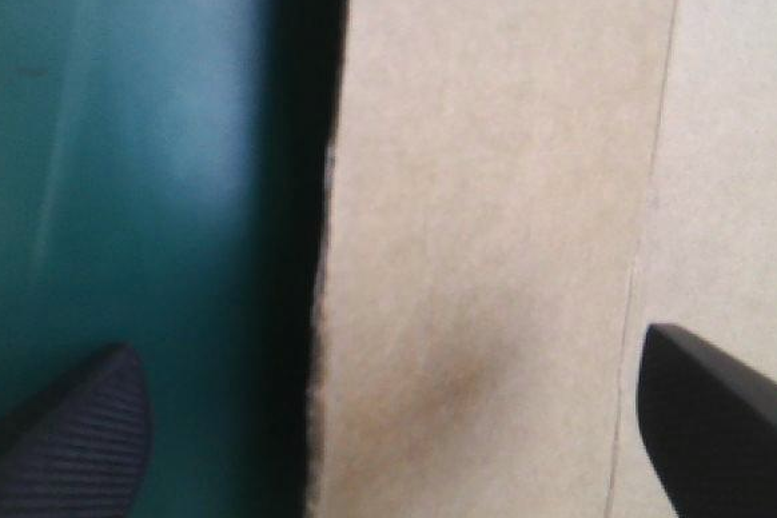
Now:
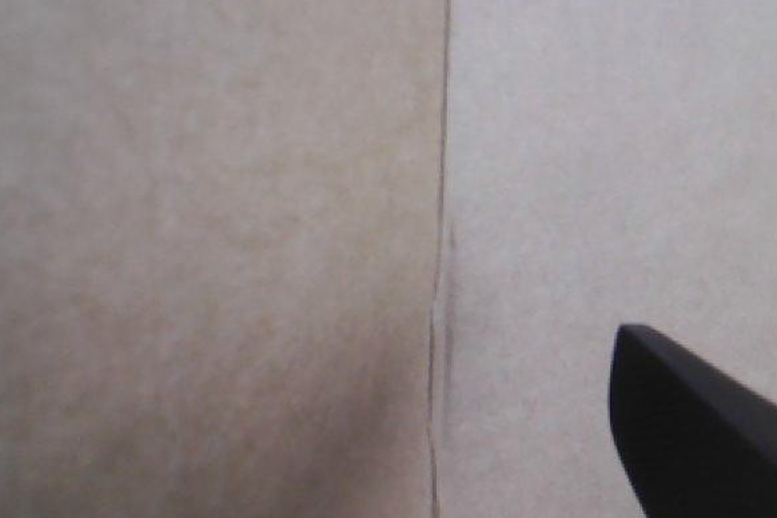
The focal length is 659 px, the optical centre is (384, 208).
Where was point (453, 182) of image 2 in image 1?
[663, 176]
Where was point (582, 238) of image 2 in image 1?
[763, 239]
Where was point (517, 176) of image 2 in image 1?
[714, 177]
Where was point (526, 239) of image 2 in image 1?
[717, 234]
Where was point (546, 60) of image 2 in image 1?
[746, 79]
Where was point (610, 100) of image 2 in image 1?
out of view
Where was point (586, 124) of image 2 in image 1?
[774, 138]
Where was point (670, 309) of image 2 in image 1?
out of view
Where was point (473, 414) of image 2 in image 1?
hidden
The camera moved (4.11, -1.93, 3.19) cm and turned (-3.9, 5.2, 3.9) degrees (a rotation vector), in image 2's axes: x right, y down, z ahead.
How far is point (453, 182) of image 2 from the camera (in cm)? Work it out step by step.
Match in image 1: (663, 176)
Lens distortion: small
Corrected for the turn = (663, 176) rotated by (3.9, -5.2, -3.9) degrees = (592, 116)
Disparity in x = 592 - 453 = 139 px
Pixels from centre = 592 - 384 = 208 px
Depth = (focal length * move right - pixels from centre * move ahead) / disparity = (659 * 4.11 - 208 * 3.19) / 139 = (2708.49 - 663.52) / 139 = 2044.97 / 139 = 14.7 cm
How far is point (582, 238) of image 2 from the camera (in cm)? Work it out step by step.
Match in image 1: (763, 239)
Lens distortion: small
Corrected for the turn = (763, 239) rotated by (3.9, -5.2, -3.9) degrees = (687, 171)
Disparity in x = 687 - 582 = 105 px
Pixels from centre = 687 - 384 = 303 px
Depth = (focal length * move right - pixels from centre * move ahead) / disparity = (659 * 4.11 - 303 * 3.19) / 105 = (2708.49 - 966.57) / 105 = 1741.92 / 105 = 16.6 cm
